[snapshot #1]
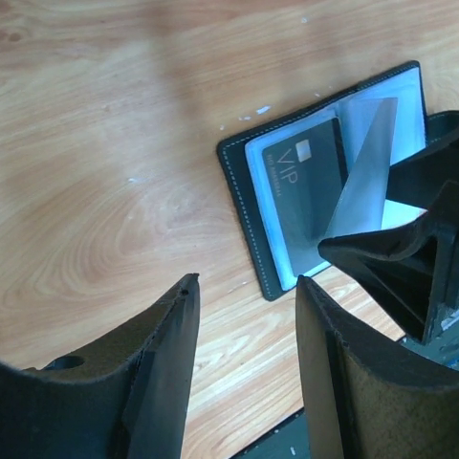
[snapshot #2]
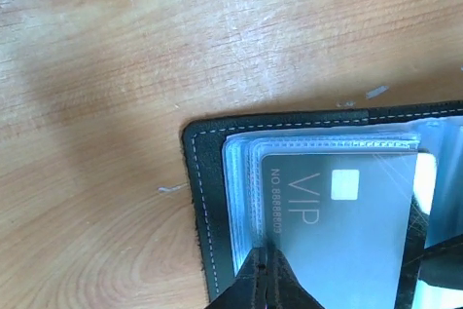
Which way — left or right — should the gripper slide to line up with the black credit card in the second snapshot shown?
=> Right.
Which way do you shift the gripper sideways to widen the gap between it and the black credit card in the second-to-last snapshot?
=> Left.
